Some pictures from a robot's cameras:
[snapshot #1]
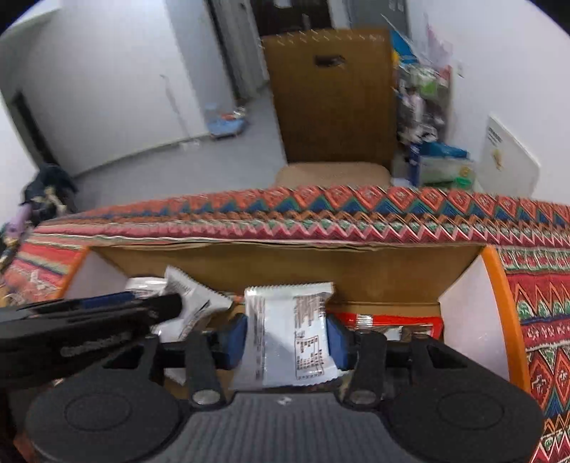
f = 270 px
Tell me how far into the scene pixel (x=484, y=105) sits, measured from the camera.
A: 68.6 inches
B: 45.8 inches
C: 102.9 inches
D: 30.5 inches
D: 30.5 inches
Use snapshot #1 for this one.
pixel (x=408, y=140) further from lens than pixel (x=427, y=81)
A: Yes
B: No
A: Yes
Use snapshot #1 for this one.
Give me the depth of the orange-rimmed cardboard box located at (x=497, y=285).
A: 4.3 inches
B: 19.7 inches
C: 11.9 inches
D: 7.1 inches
A: 4.3 inches
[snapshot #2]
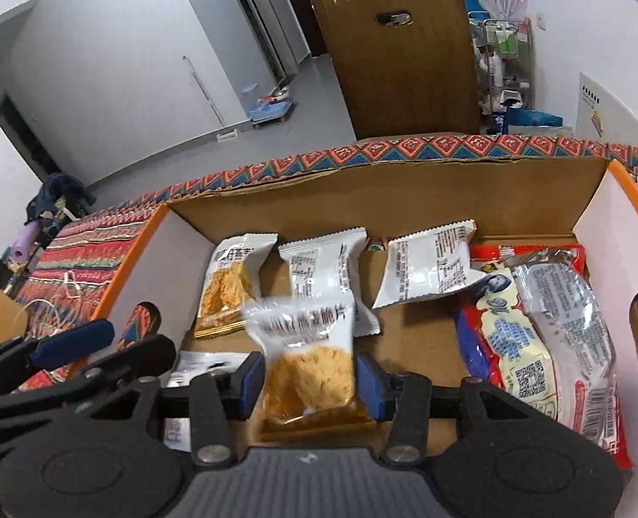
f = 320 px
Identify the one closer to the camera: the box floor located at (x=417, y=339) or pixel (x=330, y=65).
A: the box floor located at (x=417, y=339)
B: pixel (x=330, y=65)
A: the box floor located at (x=417, y=339)
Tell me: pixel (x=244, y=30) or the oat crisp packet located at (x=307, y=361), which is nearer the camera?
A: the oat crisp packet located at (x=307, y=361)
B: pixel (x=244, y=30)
A: the oat crisp packet located at (x=307, y=361)
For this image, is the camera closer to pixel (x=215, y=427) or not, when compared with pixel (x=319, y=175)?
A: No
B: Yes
B: Yes
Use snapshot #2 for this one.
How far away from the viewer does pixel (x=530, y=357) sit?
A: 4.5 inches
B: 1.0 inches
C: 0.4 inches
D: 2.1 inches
A: 4.5 inches
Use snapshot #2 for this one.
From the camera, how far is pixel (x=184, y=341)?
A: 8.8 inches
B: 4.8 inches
A: 8.8 inches
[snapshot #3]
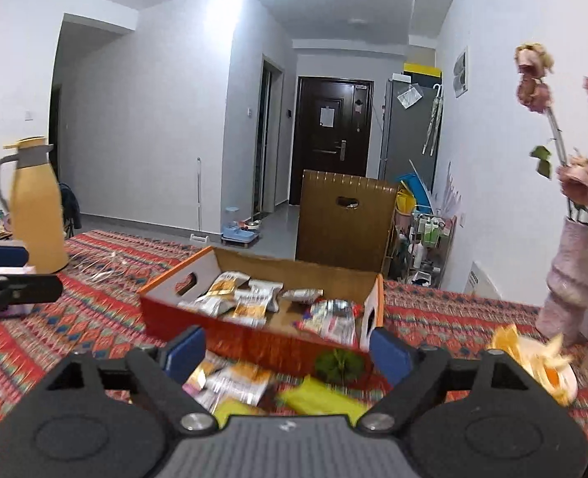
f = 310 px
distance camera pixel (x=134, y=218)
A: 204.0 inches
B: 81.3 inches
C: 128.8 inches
C: 128.8 inches
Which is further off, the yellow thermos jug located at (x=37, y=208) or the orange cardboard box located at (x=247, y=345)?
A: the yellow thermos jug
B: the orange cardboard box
A: the yellow thermos jug
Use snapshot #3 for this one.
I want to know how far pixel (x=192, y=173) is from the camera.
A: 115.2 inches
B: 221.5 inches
A: 115.2 inches
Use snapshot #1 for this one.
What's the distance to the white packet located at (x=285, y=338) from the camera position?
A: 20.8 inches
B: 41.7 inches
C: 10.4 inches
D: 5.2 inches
D: 5.2 inches
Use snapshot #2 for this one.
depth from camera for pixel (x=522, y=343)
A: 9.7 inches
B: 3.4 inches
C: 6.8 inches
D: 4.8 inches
D: 4.8 inches
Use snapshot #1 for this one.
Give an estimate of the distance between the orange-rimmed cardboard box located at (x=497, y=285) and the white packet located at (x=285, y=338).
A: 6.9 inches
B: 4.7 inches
B: 4.7 inches
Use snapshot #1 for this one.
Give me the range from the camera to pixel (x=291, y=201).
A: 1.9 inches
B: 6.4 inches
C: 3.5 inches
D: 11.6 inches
D: 11.6 inches
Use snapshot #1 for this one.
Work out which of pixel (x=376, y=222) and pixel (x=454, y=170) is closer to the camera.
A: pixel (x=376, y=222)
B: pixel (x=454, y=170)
A: pixel (x=376, y=222)
